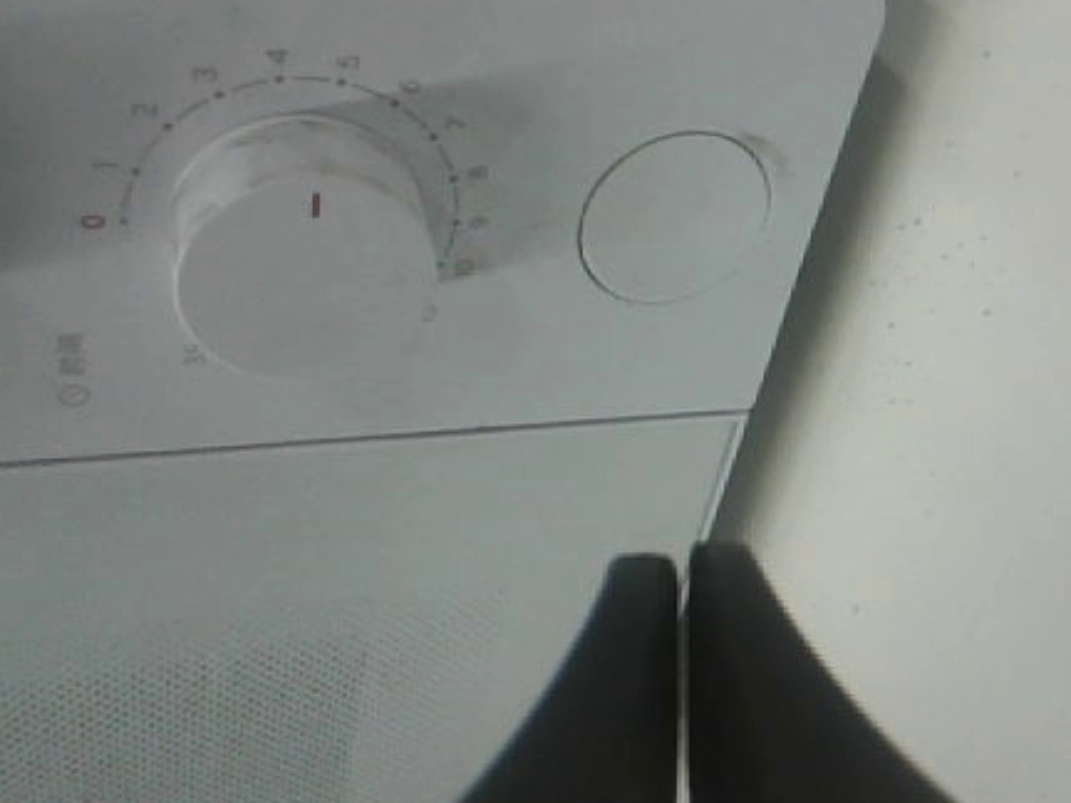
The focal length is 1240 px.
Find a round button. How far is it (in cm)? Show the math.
Pixel: (670, 224)
Endpoints: (605, 286), (745, 146)
Span in the image = √((745 − 605)² + (286 − 146)²) = 198 px
True span ≈ 3.4 cm
Distance from the camera = focal length × true span / span in the image = 1240 × 3.4 / 198 = 21.3 cm
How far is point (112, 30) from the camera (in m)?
0.163
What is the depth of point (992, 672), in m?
0.199
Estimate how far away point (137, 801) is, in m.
0.246
